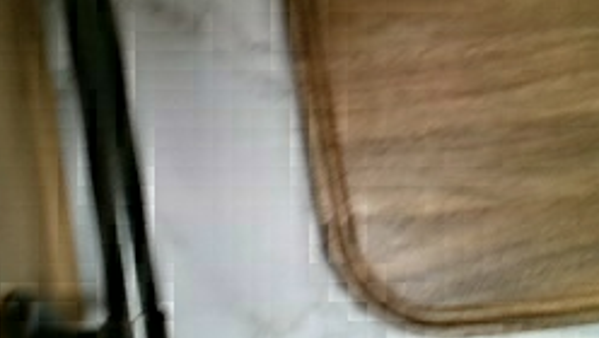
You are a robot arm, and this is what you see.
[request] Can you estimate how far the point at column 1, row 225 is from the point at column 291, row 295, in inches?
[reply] Roughly 6.1 in in a straight line.
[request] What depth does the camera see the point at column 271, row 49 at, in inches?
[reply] 15.5 in, roughly.
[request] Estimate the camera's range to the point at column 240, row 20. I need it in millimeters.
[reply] Maybe 394 mm.
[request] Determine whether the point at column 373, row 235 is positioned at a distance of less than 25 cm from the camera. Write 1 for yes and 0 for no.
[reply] 0
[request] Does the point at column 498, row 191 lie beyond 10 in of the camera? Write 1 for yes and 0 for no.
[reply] 1
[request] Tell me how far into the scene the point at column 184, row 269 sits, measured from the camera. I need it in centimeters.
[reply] Maybe 39.2 cm.
